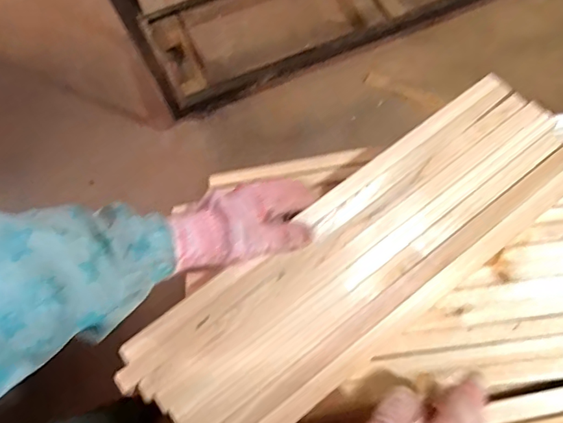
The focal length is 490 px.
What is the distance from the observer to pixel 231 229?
433mm

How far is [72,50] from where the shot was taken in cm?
198.1

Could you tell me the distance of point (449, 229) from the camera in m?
0.473

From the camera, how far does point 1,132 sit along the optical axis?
6.123 feet

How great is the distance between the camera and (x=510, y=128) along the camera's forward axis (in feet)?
1.691

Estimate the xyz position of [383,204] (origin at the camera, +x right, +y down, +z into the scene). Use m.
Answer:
(0.102, -0.008, 0.490)

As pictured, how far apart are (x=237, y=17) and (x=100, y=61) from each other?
514 mm

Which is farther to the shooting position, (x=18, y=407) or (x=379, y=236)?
(x=18, y=407)

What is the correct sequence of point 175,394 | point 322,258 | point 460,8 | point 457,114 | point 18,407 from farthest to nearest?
point 460,8 → point 18,407 → point 457,114 → point 322,258 → point 175,394

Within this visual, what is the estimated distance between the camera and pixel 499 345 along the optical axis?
1.527 ft

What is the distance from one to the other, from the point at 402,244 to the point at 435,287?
51 mm

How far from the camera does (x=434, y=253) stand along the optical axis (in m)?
0.464

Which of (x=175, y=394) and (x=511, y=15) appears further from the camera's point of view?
(x=511, y=15)

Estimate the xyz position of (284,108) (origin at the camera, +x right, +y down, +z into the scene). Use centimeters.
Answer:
(0.9, -32.9, 154.4)

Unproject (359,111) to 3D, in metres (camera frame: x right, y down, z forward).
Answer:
(0.246, -0.317, 1.543)

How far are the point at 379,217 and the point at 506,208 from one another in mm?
124

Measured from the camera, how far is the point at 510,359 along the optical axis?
46.0 centimetres

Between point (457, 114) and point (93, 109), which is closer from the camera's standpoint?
point (457, 114)

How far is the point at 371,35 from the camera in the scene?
1460 millimetres

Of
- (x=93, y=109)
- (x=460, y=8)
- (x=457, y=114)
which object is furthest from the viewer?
(x=93, y=109)

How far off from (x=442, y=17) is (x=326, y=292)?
1266mm

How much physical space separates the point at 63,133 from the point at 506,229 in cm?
173.5

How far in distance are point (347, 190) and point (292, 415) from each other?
0.220m
